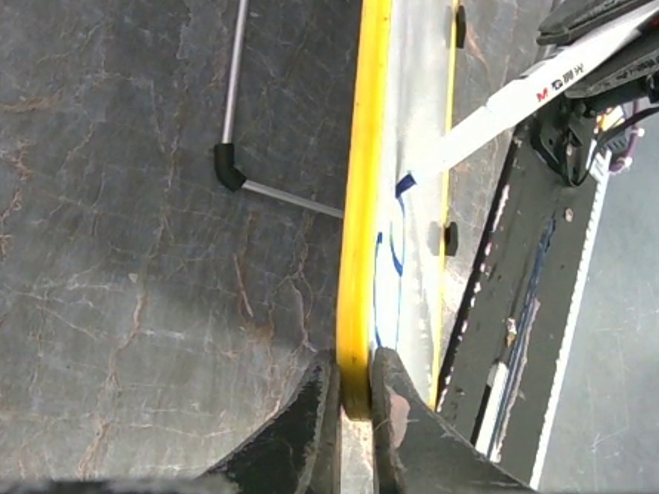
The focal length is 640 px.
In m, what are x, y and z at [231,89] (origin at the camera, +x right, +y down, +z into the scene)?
(-0.052, -0.085, 0.356)

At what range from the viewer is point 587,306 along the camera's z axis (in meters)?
0.552

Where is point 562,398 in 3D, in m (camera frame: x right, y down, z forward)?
(0.191, 0.125, 0.509)

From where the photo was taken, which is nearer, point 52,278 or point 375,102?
point 375,102

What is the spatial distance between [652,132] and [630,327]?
9.00 inches

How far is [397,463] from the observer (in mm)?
81

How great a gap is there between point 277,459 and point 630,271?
23.90 inches

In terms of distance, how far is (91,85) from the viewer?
1.014 feet

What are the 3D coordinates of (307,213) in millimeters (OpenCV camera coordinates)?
(-12, -19, 376)

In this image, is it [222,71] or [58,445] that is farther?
[222,71]

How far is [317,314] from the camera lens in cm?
37.1

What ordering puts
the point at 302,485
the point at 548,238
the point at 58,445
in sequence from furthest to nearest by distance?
the point at 548,238 → the point at 58,445 → the point at 302,485

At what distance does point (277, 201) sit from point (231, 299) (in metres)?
0.063

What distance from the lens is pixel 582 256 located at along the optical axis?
55.6cm

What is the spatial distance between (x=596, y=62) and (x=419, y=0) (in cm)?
5.8

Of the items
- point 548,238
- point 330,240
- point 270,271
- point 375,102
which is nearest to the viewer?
point 375,102

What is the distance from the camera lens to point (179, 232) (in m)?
0.326

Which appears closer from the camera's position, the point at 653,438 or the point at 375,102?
the point at 375,102

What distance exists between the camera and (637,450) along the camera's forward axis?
0.574 metres

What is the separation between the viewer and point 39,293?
0.923 ft

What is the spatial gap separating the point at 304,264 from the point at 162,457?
0.426 feet

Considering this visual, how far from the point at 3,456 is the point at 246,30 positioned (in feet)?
0.812

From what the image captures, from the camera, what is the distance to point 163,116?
1.081ft
